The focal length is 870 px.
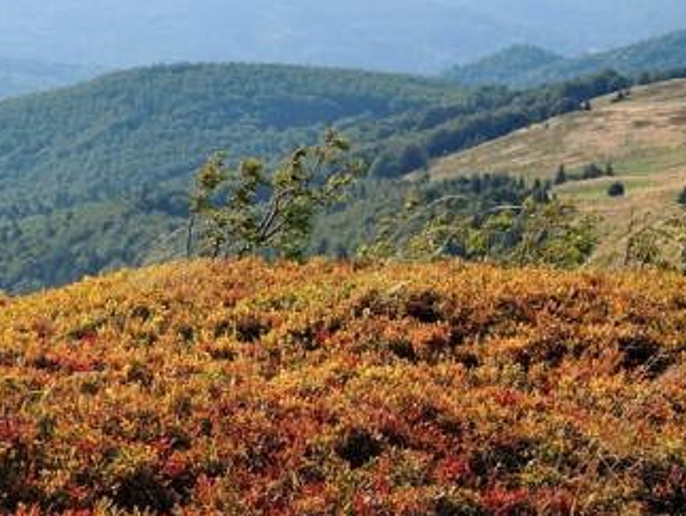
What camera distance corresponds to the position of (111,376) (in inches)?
293

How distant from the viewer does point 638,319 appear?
10116 millimetres

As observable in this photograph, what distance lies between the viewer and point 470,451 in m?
6.96

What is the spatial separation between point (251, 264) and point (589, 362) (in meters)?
5.04

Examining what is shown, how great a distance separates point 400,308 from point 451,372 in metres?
1.58

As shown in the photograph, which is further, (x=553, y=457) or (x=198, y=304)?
(x=198, y=304)

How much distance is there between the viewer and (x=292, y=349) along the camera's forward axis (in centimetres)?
900

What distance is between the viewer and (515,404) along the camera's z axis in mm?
7812

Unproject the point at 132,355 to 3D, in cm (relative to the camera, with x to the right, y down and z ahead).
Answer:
(-196, 91, 797)

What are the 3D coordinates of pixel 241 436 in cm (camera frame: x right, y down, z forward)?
(-78, 136, 660)

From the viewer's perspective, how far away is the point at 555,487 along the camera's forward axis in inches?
263

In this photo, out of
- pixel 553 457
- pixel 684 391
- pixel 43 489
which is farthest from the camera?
pixel 684 391

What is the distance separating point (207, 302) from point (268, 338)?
136 centimetres

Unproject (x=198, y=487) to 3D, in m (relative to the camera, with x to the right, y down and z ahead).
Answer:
(-0.97, 1.54, 5.80)

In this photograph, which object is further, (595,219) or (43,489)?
(595,219)

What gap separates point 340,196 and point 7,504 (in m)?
15.6

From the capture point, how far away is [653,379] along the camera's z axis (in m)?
8.87

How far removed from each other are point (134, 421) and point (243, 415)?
2.86 ft

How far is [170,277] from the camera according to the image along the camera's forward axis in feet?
37.6

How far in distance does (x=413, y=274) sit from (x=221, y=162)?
12.1 metres

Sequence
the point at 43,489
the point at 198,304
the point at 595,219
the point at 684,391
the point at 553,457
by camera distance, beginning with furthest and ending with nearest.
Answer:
1. the point at 595,219
2. the point at 198,304
3. the point at 684,391
4. the point at 553,457
5. the point at 43,489

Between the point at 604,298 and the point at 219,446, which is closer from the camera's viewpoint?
the point at 219,446

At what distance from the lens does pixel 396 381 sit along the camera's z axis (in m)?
8.06
